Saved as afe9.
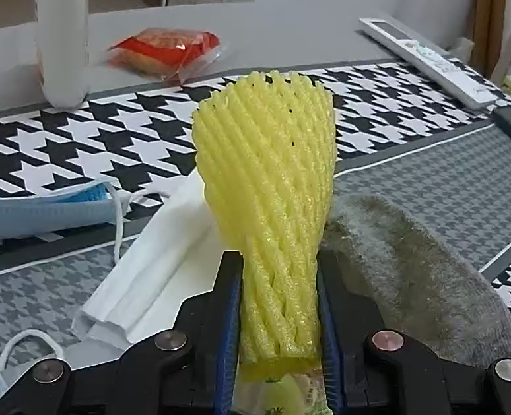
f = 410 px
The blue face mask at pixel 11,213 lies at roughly 0.156m from the camera.
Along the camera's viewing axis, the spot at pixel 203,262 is 0.179m out.
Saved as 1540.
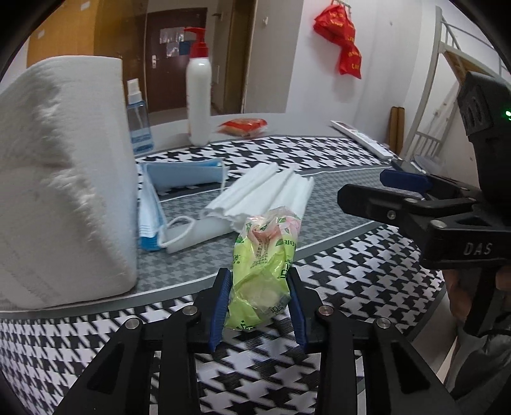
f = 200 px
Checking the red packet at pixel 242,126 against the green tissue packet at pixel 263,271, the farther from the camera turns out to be the red packet.
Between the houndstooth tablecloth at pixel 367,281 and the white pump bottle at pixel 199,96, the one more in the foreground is the houndstooth tablecloth.
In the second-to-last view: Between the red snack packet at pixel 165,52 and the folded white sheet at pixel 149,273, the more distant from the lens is the red snack packet.
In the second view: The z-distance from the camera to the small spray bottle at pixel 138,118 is 0.238m.
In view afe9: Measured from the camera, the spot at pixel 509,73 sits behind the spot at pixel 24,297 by 1.059m.
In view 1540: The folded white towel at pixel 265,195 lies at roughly 0.188m from the camera.
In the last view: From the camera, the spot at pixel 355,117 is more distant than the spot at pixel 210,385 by 1.370m.
